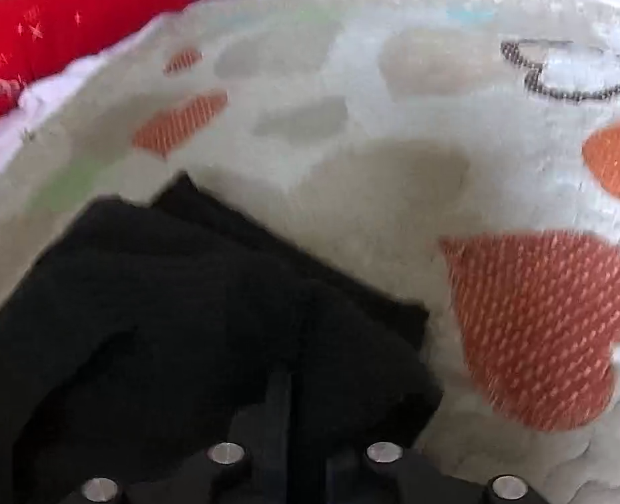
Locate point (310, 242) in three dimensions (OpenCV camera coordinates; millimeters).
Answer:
(0, -4, 194)

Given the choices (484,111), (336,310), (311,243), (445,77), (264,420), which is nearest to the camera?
(264,420)

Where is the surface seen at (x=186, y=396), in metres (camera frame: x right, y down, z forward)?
(-0.040, 0.047, 0.123)

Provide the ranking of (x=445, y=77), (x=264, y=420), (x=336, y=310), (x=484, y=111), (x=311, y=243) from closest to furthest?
(x=264, y=420)
(x=336, y=310)
(x=311, y=243)
(x=484, y=111)
(x=445, y=77)

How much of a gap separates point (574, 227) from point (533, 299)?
43 mm

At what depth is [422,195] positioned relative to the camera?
19.0cm

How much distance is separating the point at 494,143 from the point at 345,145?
86mm

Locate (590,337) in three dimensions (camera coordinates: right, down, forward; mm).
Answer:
(107, 31, 128)

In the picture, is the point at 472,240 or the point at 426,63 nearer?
the point at 472,240

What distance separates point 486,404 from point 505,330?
2.9 cm

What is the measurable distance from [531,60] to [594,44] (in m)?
0.08

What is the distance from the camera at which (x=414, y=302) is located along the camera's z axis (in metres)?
0.16

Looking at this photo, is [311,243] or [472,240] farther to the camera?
[311,243]

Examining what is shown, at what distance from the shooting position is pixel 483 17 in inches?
12.43

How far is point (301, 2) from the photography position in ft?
1.45

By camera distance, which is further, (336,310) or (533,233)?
(533,233)

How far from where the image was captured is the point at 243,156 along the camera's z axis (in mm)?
257

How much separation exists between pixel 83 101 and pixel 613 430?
568 millimetres

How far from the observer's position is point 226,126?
0.953ft

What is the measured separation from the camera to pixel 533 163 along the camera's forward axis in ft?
0.59

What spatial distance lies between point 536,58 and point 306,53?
194 mm

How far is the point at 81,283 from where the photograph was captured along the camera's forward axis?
0.467ft

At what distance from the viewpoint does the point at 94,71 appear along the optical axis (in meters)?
0.49
